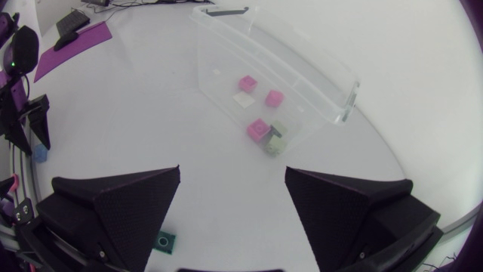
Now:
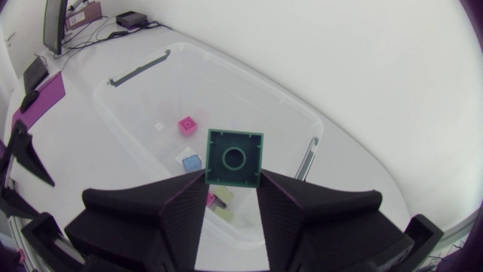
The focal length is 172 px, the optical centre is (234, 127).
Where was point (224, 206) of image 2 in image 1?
[280, 136]
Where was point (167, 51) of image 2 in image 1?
[246, 7]
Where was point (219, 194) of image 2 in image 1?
[275, 126]
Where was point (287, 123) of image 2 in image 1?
[334, 75]
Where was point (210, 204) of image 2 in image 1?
[264, 135]
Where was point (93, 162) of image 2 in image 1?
[144, 90]
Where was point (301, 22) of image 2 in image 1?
[339, 18]
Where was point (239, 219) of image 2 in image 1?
[287, 156]
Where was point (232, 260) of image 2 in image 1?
[280, 194]
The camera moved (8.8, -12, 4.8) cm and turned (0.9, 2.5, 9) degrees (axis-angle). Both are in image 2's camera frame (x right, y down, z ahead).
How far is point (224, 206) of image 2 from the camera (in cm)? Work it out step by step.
Match in image 1: (280, 136)
Lens distortion: too large to triangulate
Depth by eye ≈ 27.1 cm
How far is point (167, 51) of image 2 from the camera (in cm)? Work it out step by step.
Match in image 1: (246, 7)
Lens distortion: too large to triangulate
Depth by eye ≈ 26.4 cm
